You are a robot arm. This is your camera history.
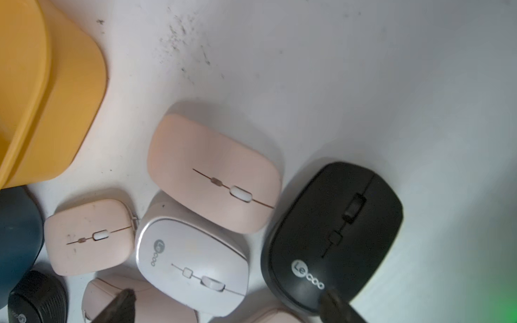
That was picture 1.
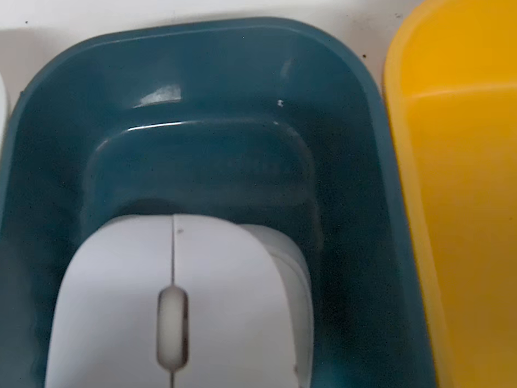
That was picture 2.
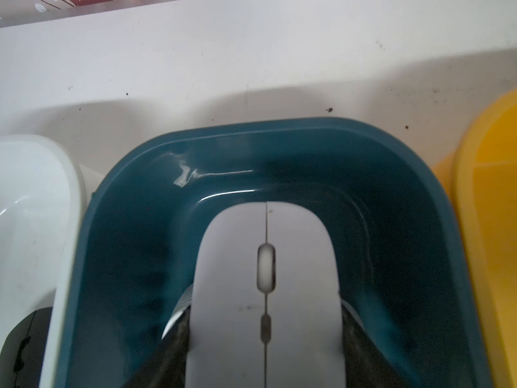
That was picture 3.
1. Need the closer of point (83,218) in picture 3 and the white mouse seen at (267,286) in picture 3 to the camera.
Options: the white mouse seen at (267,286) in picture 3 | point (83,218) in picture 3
the white mouse seen at (267,286) in picture 3
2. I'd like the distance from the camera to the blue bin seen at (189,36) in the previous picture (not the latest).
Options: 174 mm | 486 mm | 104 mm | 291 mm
174 mm
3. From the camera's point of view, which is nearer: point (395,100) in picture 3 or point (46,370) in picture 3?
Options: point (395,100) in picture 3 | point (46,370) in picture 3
point (46,370) in picture 3
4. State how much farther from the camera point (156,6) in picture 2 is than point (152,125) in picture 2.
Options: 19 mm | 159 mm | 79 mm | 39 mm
39 mm
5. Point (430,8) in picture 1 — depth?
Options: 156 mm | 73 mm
156 mm
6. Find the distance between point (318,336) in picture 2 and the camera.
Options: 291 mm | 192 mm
192 mm
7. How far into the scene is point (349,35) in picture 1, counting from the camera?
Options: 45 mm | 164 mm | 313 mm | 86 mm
164 mm
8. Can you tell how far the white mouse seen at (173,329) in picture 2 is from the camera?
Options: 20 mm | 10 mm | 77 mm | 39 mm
77 mm
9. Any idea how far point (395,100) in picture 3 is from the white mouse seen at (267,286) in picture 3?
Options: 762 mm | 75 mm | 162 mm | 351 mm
162 mm
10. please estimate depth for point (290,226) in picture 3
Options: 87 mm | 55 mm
87 mm
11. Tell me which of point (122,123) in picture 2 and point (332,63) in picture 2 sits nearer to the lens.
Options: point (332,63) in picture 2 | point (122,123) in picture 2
point (332,63) in picture 2
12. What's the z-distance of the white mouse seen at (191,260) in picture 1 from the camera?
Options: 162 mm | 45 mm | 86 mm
162 mm
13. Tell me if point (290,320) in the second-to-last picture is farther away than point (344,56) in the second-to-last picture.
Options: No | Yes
No
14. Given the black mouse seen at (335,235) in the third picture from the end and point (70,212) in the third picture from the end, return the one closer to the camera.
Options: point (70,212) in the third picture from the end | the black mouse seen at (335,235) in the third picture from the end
the black mouse seen at (335,235) in the third picture from the end
